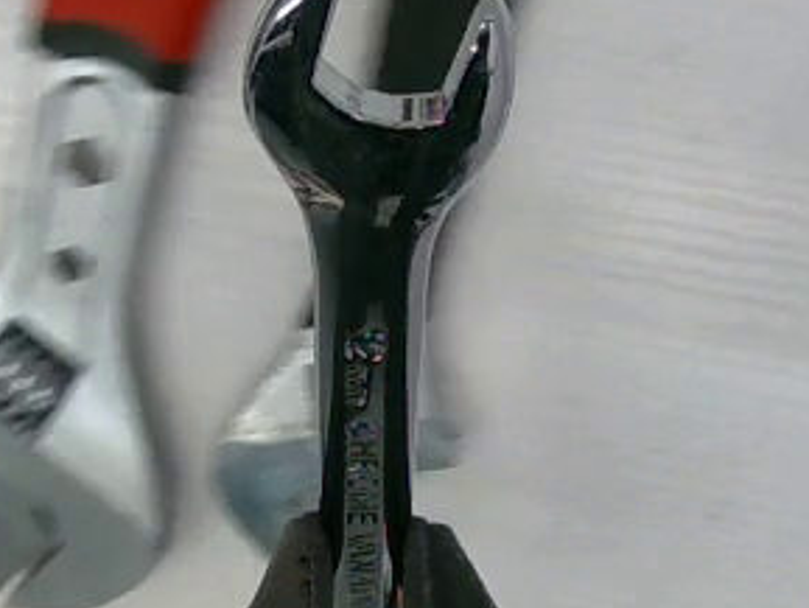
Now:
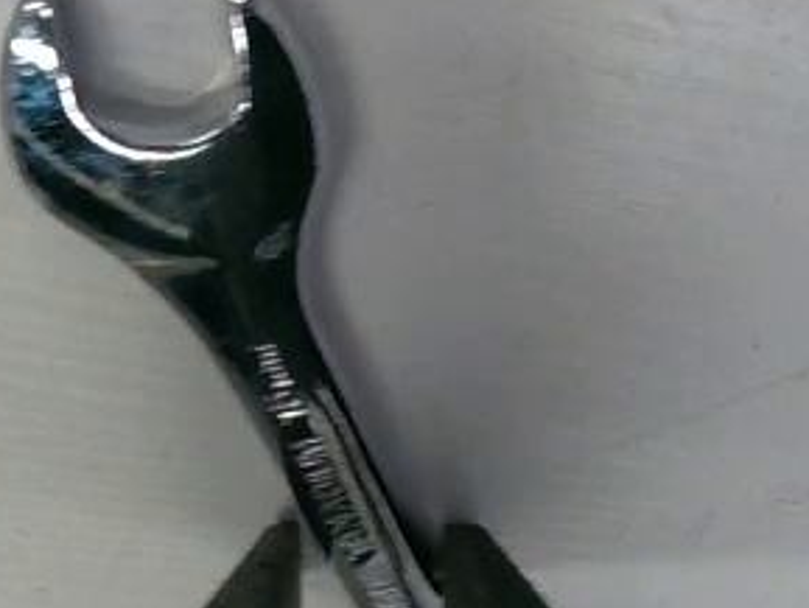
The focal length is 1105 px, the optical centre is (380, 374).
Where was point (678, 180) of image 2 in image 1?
out of view
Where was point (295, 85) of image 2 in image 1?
moved
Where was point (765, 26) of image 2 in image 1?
out of view
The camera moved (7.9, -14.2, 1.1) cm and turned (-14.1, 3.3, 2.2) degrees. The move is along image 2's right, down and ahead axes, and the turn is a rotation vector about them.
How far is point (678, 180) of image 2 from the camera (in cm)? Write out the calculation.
Match in image 1: out of view, so can't triangulate
Estimated depth ~ 11.0 cm
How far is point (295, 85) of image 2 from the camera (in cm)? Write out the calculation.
Match in image 1: it moved, so can't triangulate
Estimated depth ~ 10.2 cm
